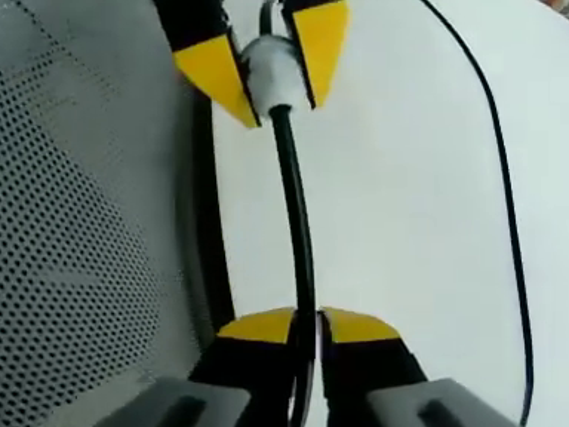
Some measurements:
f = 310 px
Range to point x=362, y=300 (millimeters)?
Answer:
Maybe 203 mm.
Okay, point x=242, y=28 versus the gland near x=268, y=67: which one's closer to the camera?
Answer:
The gland near x=268, y=67, by the look of it.
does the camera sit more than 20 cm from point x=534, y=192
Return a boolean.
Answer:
true
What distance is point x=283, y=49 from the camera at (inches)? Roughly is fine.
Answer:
Depth: 4 in.
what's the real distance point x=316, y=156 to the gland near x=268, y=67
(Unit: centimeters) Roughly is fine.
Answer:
It's about 13 cm.
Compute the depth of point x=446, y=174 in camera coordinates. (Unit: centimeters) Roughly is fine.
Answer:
It's about 24 cm away.
